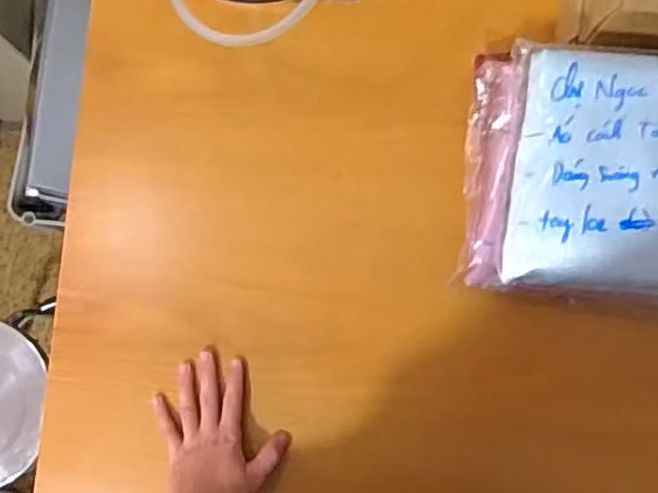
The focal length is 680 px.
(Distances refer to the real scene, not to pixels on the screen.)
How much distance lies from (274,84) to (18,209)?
57.6 cm

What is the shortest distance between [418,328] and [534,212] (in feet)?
0.611

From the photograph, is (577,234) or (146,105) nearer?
(577,234)

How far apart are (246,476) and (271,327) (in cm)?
16.0

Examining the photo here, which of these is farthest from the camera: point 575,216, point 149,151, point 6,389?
point 6,389

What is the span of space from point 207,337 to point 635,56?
462 mm

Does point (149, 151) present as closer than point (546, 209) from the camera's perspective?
No

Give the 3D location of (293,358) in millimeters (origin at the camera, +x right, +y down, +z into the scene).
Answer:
(-40, 121, 719)

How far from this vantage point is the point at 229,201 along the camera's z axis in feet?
2.400

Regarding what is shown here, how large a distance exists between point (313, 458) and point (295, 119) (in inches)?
14.31

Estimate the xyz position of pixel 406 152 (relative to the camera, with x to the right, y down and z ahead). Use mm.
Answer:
(76, -96, 749)

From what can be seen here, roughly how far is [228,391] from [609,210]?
38.8 centimetres

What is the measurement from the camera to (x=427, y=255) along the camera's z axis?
2.421ft

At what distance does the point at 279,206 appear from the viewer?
737 mm

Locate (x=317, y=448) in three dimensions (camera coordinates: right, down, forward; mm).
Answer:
(-14, 214, 703)

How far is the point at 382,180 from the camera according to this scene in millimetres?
745

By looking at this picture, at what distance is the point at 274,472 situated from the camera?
686mm

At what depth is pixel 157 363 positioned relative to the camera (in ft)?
2.334

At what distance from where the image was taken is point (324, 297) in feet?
2.405

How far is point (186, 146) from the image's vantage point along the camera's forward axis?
72.9 cm

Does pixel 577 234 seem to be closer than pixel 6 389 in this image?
Yes

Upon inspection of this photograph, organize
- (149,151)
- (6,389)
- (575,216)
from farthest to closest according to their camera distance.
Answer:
(6,389) → (149,151) → (575,216)

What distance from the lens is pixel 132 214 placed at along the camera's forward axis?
0.716 m
